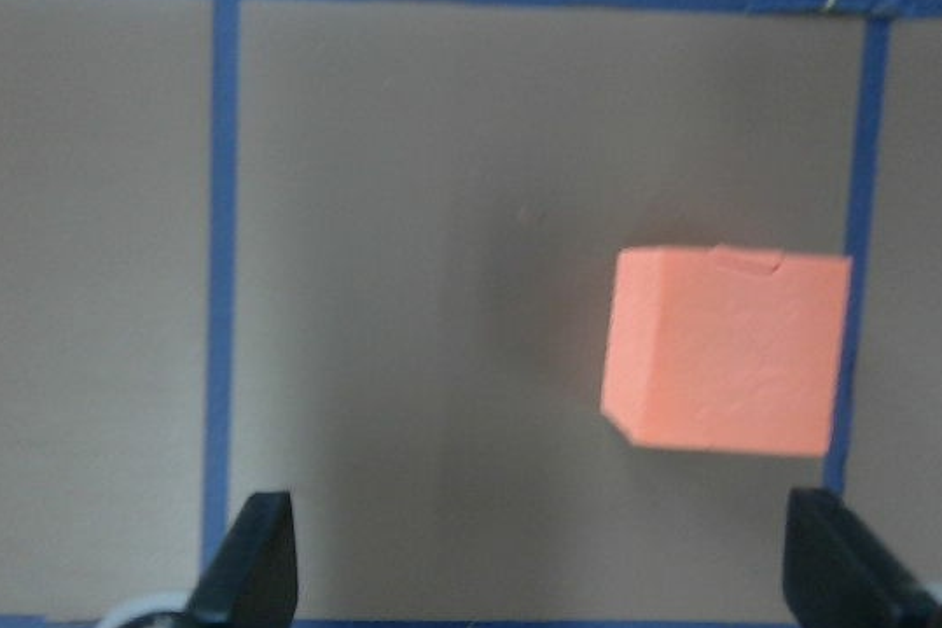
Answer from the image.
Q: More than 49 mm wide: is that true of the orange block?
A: yes
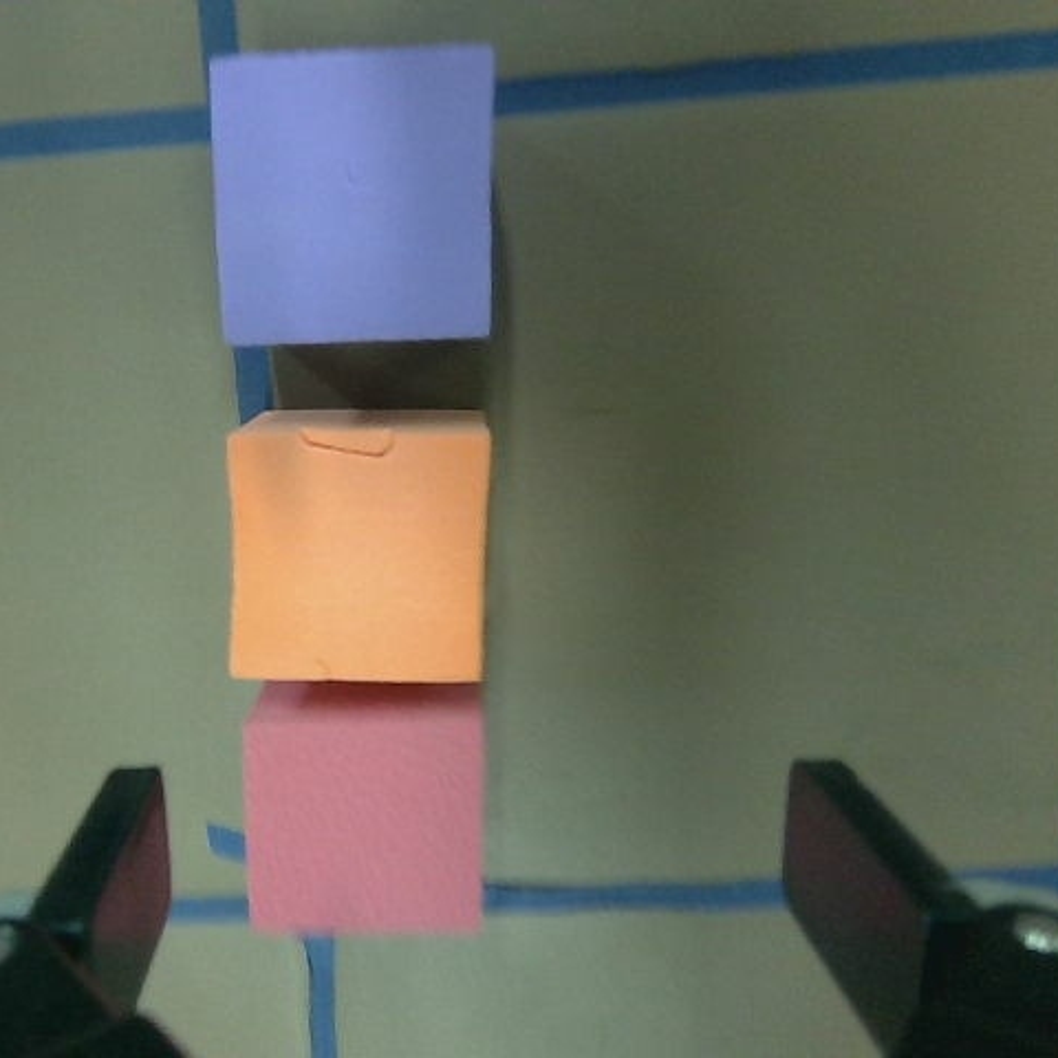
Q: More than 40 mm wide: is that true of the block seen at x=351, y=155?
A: yes
